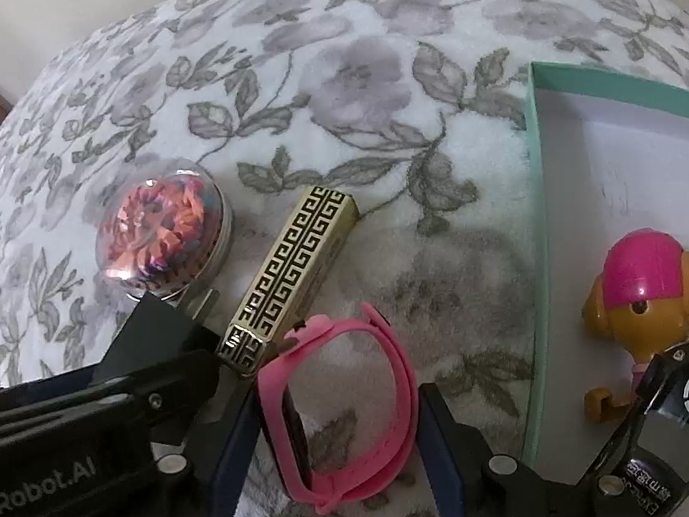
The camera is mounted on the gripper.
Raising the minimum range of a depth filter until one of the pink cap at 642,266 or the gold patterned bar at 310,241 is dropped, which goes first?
the pink cap

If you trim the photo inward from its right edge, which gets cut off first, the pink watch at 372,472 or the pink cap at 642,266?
the pink cap

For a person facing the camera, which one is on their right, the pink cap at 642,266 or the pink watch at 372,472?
the pink watch

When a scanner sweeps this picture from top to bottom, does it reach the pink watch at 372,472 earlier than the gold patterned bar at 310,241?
no

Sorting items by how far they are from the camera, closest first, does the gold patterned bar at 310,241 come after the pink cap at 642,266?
yes

